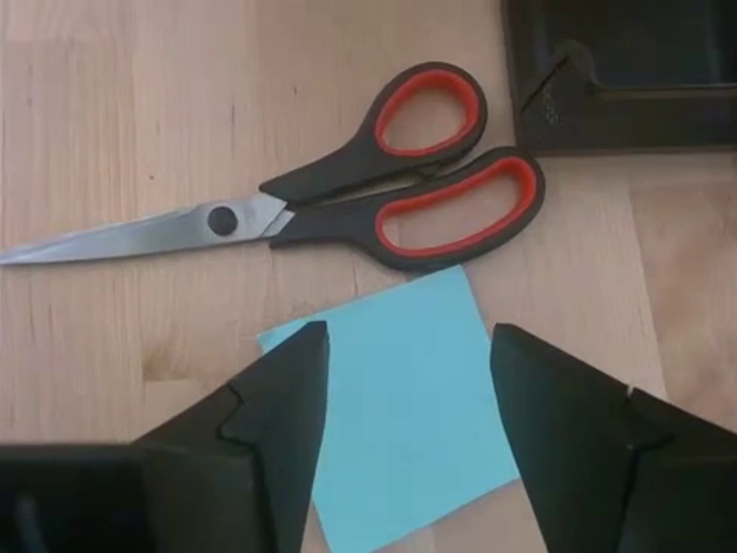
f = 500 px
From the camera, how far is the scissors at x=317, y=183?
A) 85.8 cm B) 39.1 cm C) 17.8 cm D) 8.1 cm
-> C)
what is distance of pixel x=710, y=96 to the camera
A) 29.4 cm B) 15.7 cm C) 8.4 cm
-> B)
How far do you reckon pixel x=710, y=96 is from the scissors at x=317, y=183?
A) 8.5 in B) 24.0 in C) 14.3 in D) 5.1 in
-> D)
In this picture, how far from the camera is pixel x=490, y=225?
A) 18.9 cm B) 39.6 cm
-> A)
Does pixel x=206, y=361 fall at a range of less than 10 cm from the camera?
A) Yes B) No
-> B)
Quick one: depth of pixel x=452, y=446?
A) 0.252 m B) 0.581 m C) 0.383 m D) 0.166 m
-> D)
